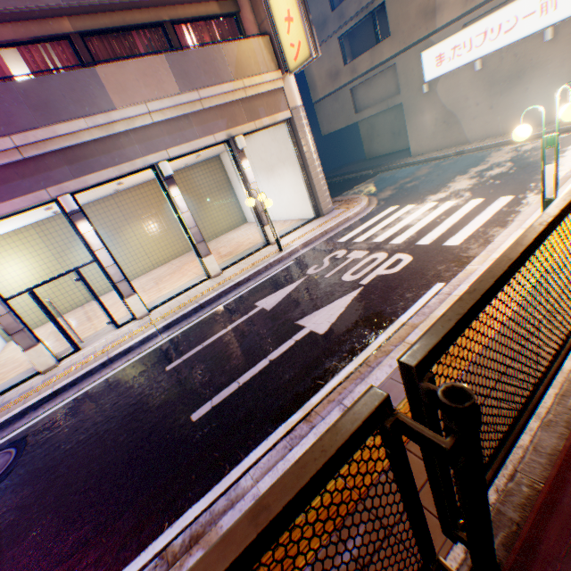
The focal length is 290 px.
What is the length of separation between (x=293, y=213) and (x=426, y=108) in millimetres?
10575

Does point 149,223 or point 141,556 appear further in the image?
point 149,223

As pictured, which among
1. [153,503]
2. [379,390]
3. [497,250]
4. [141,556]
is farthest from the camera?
[497,250]

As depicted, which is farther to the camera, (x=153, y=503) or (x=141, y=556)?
(x=153, y=503)

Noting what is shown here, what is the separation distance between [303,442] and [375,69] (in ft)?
71.9

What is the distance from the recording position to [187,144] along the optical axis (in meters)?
9.55

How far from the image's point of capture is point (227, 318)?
303 inches

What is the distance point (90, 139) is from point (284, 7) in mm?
7404

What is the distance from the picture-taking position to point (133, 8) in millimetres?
9023

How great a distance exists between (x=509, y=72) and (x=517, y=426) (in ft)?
60.2

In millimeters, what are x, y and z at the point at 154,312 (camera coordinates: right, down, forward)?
(-4442, 925, 9703)

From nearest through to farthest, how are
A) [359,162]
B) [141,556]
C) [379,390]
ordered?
[379,390] → [141,556] → [359,162]

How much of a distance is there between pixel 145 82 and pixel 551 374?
11.0 m

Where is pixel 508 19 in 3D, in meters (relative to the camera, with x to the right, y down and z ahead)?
(9.67, -11.57, 12.41)

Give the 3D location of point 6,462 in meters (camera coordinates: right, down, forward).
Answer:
(-5.45, 3.46, 5.58)

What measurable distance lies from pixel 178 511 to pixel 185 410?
5.69 feet

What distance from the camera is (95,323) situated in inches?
440

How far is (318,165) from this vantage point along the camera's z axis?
41.4ft

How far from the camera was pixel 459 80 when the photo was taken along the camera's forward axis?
1496cm

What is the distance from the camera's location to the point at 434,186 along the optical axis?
11.7 m

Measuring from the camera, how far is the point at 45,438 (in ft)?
19.1

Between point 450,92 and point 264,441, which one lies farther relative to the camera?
point 450,92

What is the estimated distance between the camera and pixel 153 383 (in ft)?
20.3
